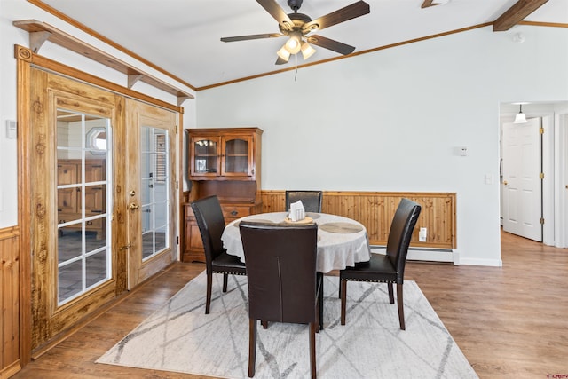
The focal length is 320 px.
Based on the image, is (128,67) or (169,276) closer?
(128,67)

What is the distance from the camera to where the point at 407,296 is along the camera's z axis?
3.06 meters

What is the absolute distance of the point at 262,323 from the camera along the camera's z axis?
245 cm

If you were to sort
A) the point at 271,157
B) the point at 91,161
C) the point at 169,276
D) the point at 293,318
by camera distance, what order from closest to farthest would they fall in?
the point at 293,318
the point at 91,161
the point at 169,276
the point at 271,157

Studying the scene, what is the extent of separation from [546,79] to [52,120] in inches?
203

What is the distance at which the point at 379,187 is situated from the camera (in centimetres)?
431

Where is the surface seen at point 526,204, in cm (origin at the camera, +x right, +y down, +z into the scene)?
(409, 25, 542)

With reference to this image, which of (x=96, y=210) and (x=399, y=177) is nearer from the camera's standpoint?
(x=96, y=210)

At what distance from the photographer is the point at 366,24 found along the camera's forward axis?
3418 mm

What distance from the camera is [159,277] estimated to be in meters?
3.64

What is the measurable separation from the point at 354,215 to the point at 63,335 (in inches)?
131

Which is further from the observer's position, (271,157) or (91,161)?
(271,157)

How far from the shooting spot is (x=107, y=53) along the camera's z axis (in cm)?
261

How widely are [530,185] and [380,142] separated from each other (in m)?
3.03

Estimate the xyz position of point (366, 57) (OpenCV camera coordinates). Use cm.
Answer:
(109, -175, 427)

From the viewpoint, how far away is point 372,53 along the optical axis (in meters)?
4.25

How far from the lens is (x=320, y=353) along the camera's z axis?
2123mm

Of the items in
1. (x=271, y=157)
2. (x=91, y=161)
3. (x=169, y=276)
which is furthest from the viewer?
(x=271, y=157)

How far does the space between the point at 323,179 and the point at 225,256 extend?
208 centimetres

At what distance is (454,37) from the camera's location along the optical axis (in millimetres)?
4055

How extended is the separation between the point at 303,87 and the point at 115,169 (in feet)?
8.62

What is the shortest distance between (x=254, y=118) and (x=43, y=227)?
9.64 ft

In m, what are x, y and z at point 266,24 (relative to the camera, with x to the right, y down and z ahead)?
(-0.16, -1.53, 2.99)
